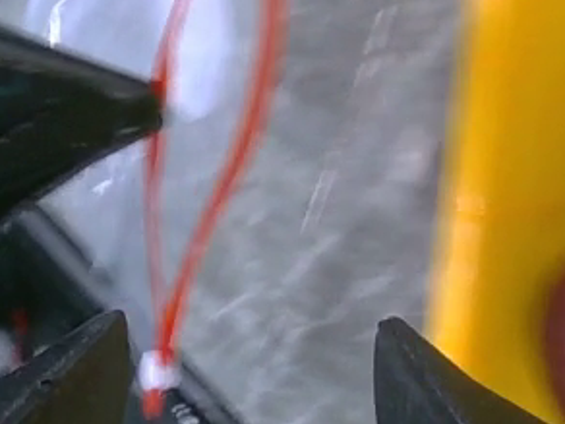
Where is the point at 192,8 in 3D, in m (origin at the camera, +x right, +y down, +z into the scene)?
(-0.047, -0.105, 0.396)

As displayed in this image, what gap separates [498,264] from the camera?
0.222m

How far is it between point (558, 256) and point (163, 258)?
242mm

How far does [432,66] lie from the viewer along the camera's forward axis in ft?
0.964

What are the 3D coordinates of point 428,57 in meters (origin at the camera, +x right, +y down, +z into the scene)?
(0.056, -0.059, 0.295)

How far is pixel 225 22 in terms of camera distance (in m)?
0.379

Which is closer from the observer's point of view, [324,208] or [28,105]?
[28,105]

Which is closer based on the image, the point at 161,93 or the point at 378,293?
the point at 161,93

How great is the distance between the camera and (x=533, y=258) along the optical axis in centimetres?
23.3

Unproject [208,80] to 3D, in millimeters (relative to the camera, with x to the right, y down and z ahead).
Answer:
(-38, -67, 390)

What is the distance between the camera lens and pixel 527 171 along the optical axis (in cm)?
22.4

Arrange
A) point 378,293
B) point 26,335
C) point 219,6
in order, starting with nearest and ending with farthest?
point 378,293, point 219,6, point 26,335

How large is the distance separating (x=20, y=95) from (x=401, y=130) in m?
0.150

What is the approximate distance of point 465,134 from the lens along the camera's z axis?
214 millimetres

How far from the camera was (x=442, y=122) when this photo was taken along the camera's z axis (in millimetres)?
292

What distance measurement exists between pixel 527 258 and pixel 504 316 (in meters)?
0.019

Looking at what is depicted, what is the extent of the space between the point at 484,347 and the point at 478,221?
3.9cm

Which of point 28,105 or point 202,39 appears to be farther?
point 202,39

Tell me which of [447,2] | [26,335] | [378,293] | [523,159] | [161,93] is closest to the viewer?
[523,159]

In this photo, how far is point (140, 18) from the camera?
1.412 feet

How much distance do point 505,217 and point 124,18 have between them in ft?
0.962

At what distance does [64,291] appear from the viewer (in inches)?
19.57

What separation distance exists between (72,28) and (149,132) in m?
0.264
